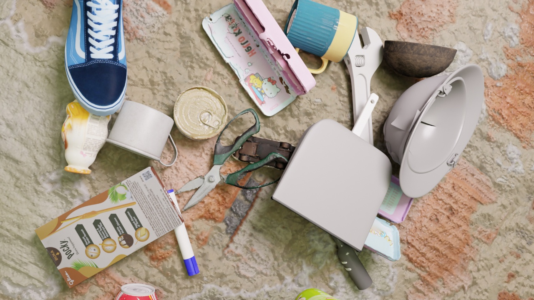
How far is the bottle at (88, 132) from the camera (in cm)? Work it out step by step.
Edges: (79, 104), (65, 170)
Real size ≈ 10.2 cm
Size in the image = √((79 - 65)² + (170 - 104)²) = 67 px
Focal length ≈ 380 px
Depth = focal length · real size / size in the image = 380 · 10.2 / 67 = 57.9 cm
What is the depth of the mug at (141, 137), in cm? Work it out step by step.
Edges: (112, 125), (177, 152)
Real size ≈ 10.9 cm
Size in the image = √((177 - 112)² + (152 - 125)²) = 70 px
Depth = focal length · real size / size in the image = 380 · 10.9 / 70 = 59.2 cm
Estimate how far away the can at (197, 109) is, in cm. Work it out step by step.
Edges: (173, 112), (227, 112)
Real size ≈ 8.9 cm
Size in the image = 227 - 173 = 54 px
Depth = focal length · real size / size in the image = 380 · 8.9 / 54 = 62.6 cm
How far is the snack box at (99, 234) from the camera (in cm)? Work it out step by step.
Edges: (51, 259), (167, 193)
Real size ≈ 20.3 cm
Size in the image = √((167 - 51)² + (259 - 193)²) = 133 px
Depth = focal length · real size / size in the image = 380 · 20.3 / 133 = 58.0 cm
